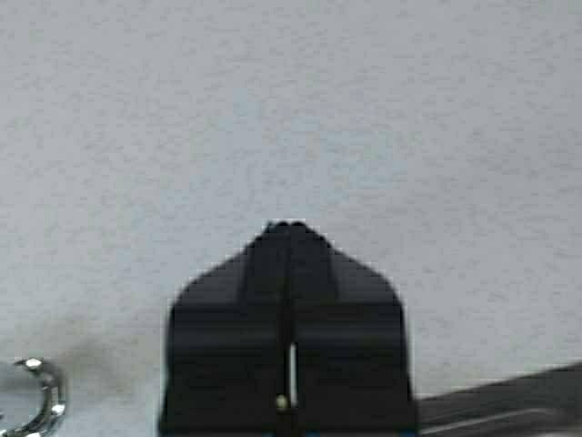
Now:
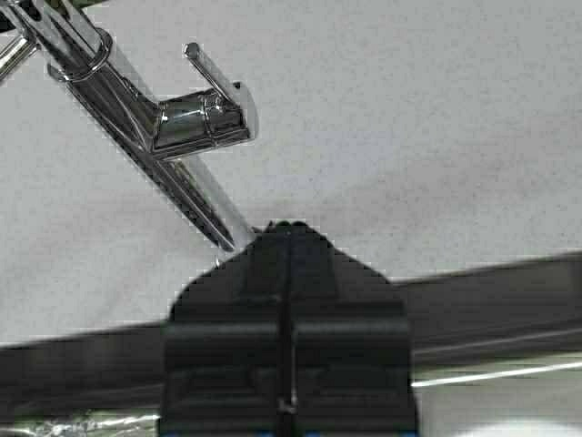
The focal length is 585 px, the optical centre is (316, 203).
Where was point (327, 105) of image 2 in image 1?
[119, 172]
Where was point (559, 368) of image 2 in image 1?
out of view
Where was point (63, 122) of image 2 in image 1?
out of view
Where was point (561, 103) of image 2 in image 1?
[415, 161]
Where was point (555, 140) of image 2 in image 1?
[410, 216]
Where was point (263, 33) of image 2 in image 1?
[35, 63]
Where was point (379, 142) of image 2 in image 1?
[187, 227]
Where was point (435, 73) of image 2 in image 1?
[257, 121]
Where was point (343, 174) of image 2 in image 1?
[140, 277]
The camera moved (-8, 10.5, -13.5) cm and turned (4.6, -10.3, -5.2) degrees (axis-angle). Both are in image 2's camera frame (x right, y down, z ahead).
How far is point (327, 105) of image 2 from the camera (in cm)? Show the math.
Same point in image 1: (119, 172)
Lens distortion: small
Without the rotation = (119, 172) rotated by (-4.6, 10.3, 5.2) degrees = (232, 207)
Shift in y = 207 - 105 = 102 px
Pixels from centre = 207 - 203 = 4 px
Depth = (focal length * move down - pixels from centre * move ahead) / shift = (585 * 10.5 - 4 * (-13.5)) / 102 = (6142.5 - (-54)) / 102 = 6196.5 / 102 = 60.8 cm
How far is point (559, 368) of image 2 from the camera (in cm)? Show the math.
Same point in image 1: out of view, so can't triangulate
Estimated depth ≈ 51.8 cm
